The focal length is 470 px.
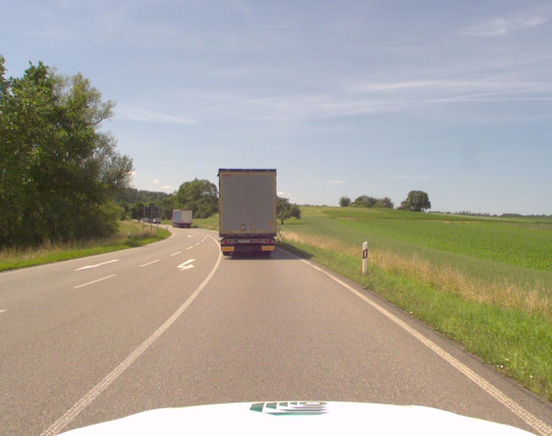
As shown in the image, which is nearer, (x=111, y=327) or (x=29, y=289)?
(x=111, y=327)

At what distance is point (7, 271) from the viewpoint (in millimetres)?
16336

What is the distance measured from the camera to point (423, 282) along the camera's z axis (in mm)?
12047

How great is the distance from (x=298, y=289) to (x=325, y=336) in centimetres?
464

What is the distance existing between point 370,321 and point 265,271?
27.2 feet

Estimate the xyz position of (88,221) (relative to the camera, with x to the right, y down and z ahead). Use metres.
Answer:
(-18.02, 0.36, 45.77)

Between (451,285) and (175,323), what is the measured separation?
6552 millimetres

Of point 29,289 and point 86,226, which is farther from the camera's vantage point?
point 86,226

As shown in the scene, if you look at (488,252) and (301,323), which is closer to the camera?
(301,323)

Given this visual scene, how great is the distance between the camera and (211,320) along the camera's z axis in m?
7.60

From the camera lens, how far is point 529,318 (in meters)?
6.97

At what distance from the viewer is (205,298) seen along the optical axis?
1000cm

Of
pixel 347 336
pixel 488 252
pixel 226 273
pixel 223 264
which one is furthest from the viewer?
pixel 488 252

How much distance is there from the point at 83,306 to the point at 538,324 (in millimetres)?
7794

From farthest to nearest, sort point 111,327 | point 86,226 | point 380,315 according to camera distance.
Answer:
point 86,226 > point 380,315 > point 111,327

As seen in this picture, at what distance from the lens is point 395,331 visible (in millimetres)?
6581

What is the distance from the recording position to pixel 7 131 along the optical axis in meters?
28.9

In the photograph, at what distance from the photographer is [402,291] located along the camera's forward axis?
33.5ft

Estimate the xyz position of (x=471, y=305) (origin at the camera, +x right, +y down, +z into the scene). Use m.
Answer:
(3.33, 1.47, 7.96)

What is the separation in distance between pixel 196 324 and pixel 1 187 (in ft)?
99.5

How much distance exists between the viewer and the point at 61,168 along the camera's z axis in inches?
1244

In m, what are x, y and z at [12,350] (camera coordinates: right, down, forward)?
(-3.30, 1.65, 5.96)

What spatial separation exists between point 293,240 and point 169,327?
87.4ft
